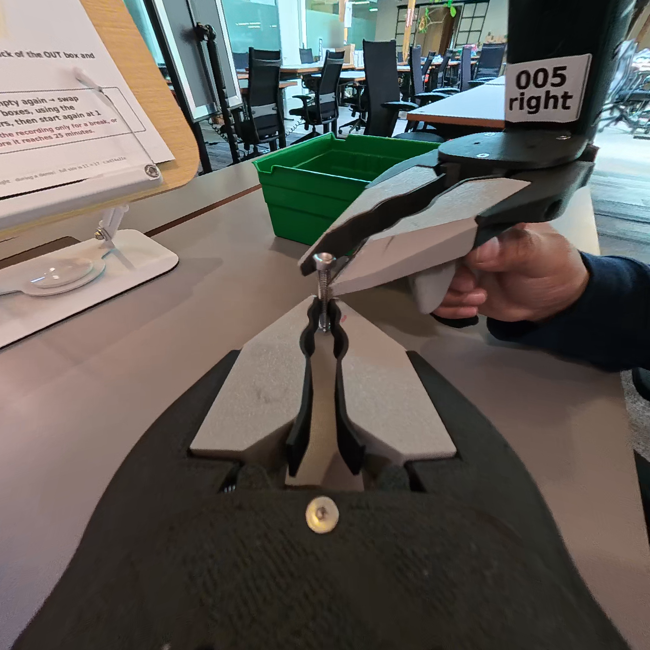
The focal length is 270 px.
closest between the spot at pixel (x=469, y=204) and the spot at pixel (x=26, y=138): The spot at pixel (x=469, y=204).
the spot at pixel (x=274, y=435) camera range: 6.8 cm.
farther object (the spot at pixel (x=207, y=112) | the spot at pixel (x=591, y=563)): The spot at pixel (x=207, y=112).
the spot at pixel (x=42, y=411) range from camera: 21.4 cm.
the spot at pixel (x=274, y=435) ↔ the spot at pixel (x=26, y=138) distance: 32.2 cm.
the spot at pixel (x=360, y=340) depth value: 10.1 cm.
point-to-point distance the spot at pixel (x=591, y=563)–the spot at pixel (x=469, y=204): 20.1 cm.
